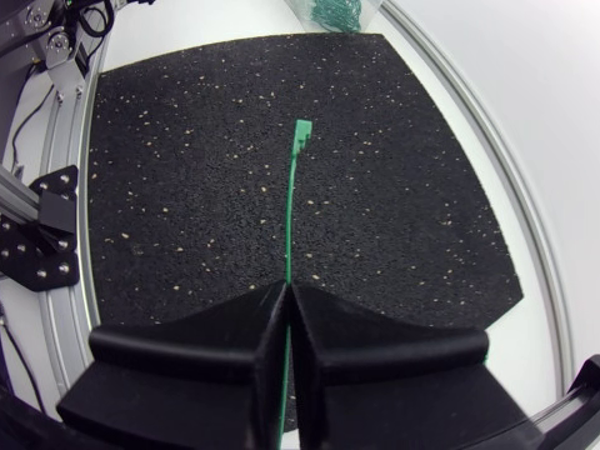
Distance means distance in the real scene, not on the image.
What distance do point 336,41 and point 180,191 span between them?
412 millimetres

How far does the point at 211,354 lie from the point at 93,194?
37.8 centimetres

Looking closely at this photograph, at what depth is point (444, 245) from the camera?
1.186 ft

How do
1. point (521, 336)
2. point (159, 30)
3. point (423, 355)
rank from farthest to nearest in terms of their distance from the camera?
point (159, 30) → point (521, 336) → point (423, 355)

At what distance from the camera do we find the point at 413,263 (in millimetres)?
346

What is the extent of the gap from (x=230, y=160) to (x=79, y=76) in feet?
1.035

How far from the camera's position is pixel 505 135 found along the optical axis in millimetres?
437

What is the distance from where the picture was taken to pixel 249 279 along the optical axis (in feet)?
1.009

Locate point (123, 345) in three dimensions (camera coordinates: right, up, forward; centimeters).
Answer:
(-2.8, -2.0, 3.6)

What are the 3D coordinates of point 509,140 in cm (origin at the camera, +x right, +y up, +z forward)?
(41.7, 16.0, 43.3)

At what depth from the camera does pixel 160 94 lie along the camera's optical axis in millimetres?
369

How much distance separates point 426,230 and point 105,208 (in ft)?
1.403

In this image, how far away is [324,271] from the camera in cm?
32.4

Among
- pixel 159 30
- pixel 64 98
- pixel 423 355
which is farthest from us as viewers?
pixel 159 30

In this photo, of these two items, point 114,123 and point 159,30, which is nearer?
point 114,123

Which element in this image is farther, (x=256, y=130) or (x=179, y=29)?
(x=179, y=29)

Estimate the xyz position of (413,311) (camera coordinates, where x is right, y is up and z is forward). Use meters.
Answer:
(0.142, -0.110, 0.325)

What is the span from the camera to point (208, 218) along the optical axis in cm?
32.2

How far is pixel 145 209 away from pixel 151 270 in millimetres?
77

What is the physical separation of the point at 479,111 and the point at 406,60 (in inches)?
7.48

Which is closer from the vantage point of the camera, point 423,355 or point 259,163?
point 423,355

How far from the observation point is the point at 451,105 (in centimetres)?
48.3

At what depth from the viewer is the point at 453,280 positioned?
0.347 metres
